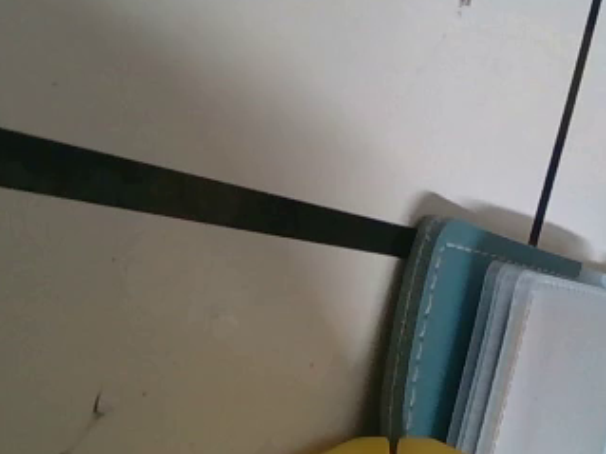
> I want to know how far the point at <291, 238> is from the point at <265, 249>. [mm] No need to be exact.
I'd say 4 millimetres.
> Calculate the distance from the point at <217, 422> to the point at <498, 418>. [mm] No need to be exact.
Around 48 millimetres.
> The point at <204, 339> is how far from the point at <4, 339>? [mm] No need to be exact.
~20 millimetres
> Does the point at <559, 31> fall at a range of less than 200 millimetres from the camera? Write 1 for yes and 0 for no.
1
